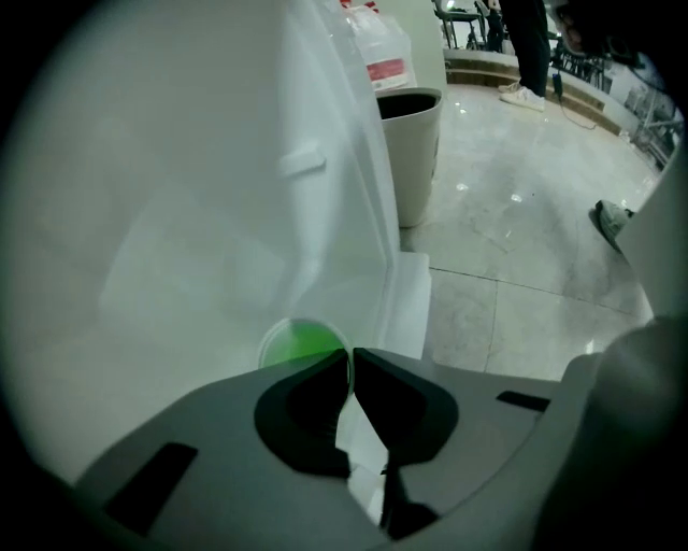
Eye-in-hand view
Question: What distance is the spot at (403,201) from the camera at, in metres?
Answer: Around 0.241m

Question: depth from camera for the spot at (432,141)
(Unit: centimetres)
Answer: Around 15.8cm

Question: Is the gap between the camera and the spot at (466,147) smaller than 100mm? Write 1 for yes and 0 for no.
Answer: 0

